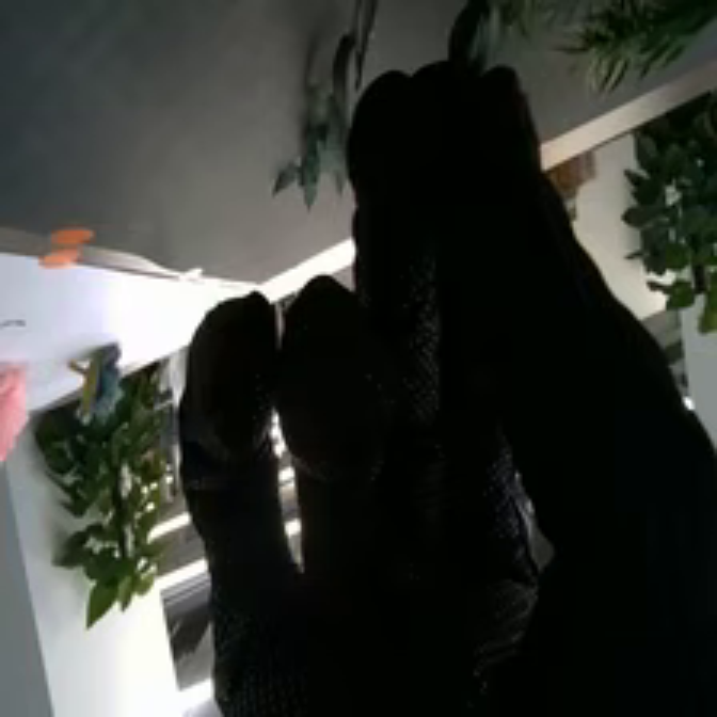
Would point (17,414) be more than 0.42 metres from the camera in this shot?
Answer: No
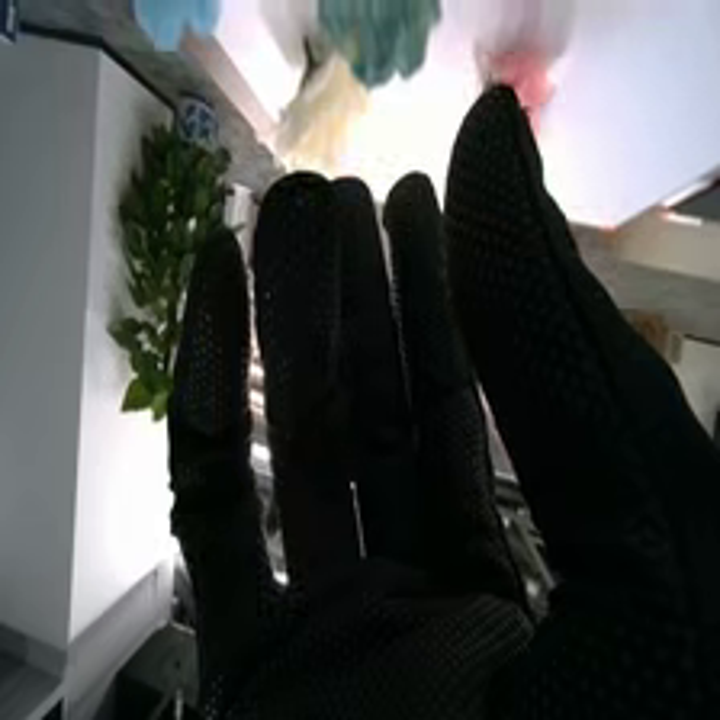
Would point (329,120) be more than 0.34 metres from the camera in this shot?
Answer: No
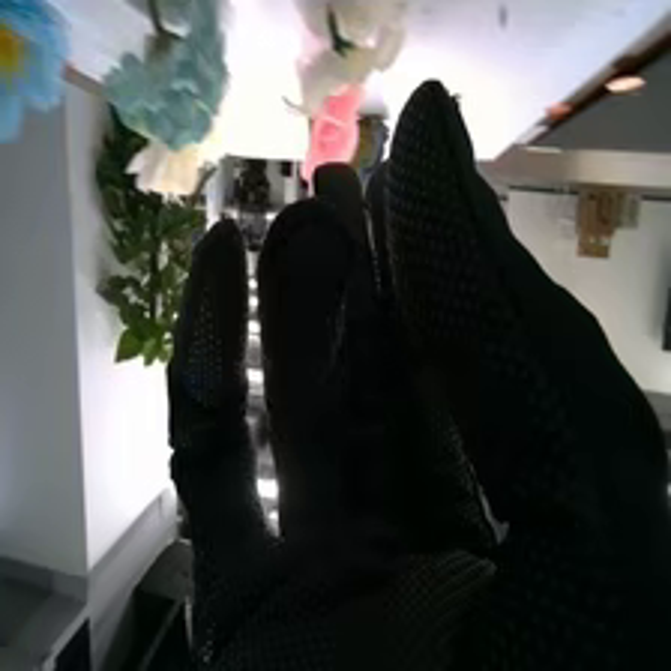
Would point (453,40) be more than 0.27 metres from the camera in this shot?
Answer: No
